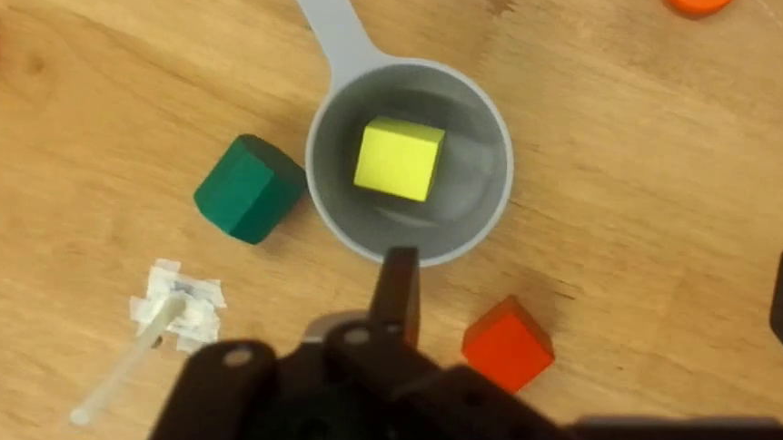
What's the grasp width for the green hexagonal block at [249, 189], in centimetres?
3.9
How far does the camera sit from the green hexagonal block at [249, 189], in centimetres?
29.8
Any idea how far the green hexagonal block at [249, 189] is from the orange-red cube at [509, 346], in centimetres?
13.8
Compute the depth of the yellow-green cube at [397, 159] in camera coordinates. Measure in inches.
11.8
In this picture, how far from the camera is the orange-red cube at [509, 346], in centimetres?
30.9
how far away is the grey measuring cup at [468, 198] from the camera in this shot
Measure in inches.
12.9
